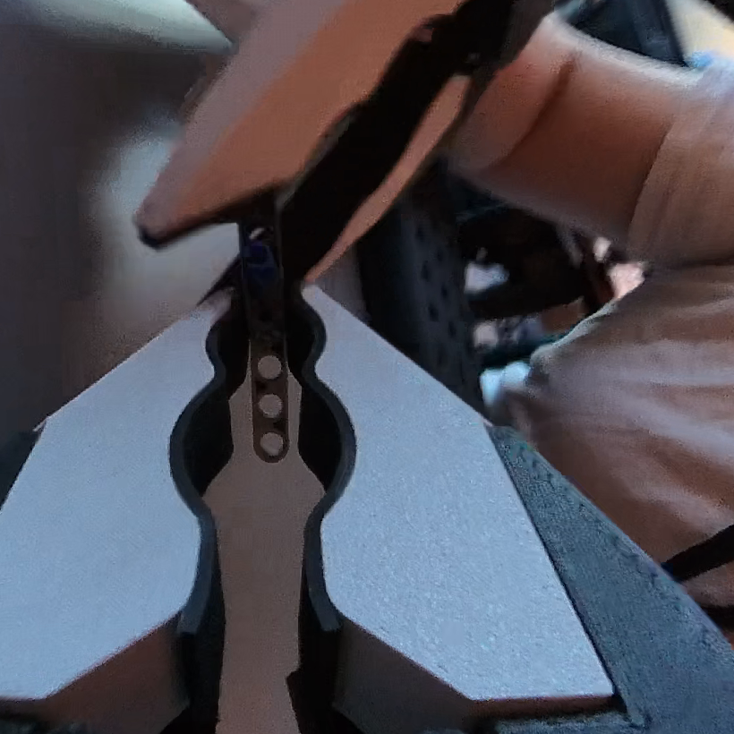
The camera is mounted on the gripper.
Prompt: Would you say the surface at (17, 349) is behind the surface at (89, 490), depth-wise, from the camera's view?
Response: Yes.

Prompt: How far is the surface at (479, 227) from the surface at (89, 490)?
Response: 146.5 cm.

Prompt: Which object lies further away from the lens, the surface at (16, 658) or the surface at (181, 190)?
Response: The surface at (181, 190).

Prompt: What is the distance between the camera and the surface at (479, 227)?
Response: 149.6 cm.

Prompt: the depth at the surface at (33, 582)?
Response: 7.1 cm.

Prompt: Is the surface at (79, 192) less than 20 cm away from where the picture was taken?
Response: Yes.

